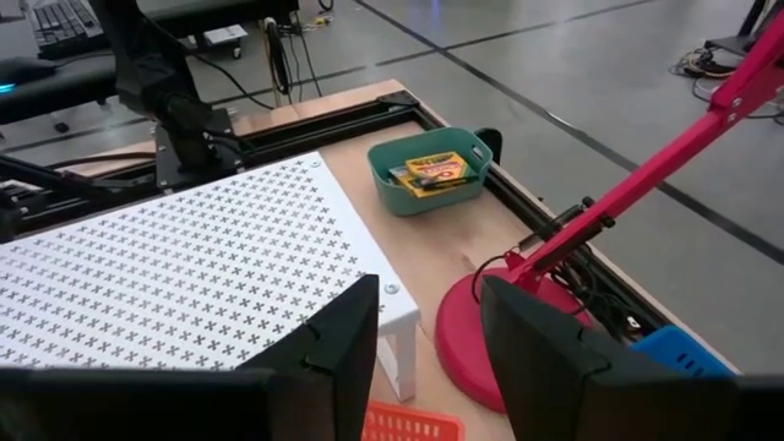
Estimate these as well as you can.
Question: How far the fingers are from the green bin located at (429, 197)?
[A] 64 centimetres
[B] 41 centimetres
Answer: [B] 41 centimetres

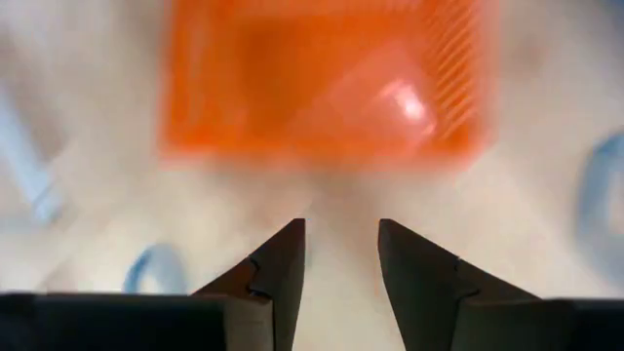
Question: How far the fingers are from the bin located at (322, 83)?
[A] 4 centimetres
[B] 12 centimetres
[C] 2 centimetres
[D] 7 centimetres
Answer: [B] 12 centimetres

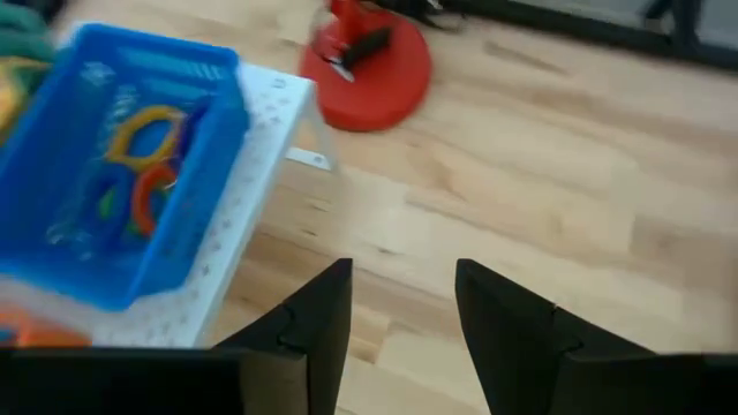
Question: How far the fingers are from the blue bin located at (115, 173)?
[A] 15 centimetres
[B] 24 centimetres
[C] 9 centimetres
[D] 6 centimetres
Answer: [B] 24 centimetres

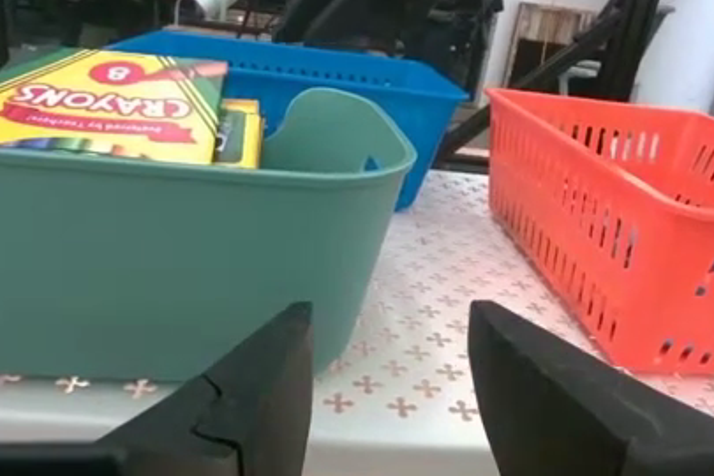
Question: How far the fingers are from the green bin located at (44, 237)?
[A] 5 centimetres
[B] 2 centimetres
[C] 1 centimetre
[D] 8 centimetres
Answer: [D] 8 centimetres

